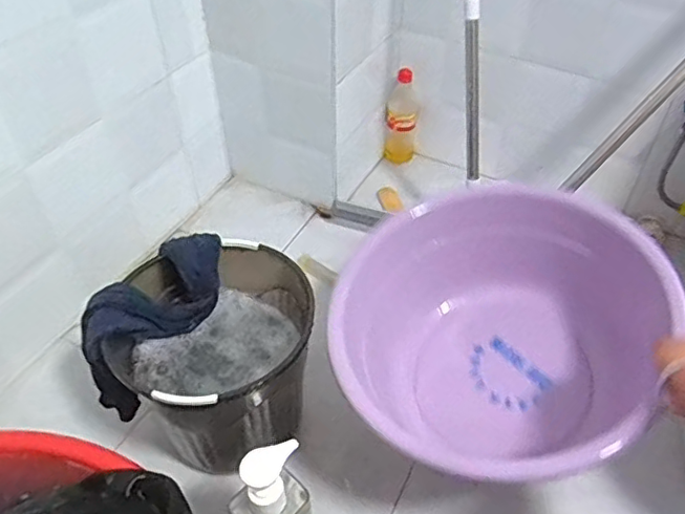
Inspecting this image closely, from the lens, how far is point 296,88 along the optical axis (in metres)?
1.122

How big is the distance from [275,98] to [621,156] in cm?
69.0

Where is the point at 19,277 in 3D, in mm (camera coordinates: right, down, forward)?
(-465, 30, 920)

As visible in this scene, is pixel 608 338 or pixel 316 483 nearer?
pixel 608 338

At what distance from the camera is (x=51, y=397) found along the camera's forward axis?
3.120 ft

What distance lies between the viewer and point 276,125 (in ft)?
3.951

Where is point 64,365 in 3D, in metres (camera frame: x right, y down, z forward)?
(-0.428, 0.169, 0.976)

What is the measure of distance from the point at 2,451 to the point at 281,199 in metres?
0.742

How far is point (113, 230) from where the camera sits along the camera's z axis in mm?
1069

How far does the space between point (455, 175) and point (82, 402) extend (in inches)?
34.74

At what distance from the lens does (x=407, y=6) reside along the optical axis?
1147 mm

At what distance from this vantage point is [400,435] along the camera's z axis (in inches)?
24.43

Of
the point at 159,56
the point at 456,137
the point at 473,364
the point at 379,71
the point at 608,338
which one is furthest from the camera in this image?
the point at 456,137

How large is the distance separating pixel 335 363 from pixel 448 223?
283mm

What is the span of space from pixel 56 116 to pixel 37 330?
1.058 feet

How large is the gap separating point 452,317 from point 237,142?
0.636m

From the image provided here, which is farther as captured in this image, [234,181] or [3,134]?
[234,181]

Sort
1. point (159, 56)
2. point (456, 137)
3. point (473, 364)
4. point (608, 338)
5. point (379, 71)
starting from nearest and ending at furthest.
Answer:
point (608, 338) → point (473, 364) → point (159, 56) → point (379, 71) → point (456, 137)

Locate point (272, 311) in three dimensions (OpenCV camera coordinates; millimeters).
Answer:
(-100, 78, 880)

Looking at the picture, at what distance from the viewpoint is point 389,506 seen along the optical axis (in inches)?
32.68

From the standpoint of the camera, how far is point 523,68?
1.155 meters

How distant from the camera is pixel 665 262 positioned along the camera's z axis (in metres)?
0.669

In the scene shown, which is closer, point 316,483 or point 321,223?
point 316,483
